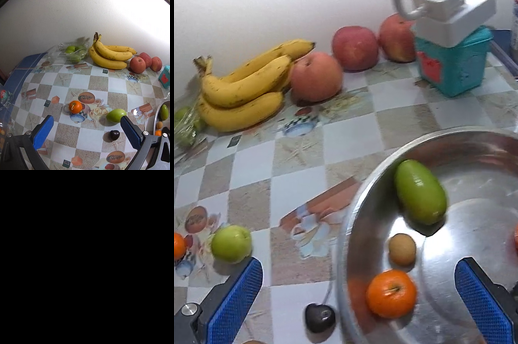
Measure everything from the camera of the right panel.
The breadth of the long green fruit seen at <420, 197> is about 3.7cm.
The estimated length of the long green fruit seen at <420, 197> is 5.8cm.
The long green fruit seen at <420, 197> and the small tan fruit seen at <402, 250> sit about 4.4cm from each other.
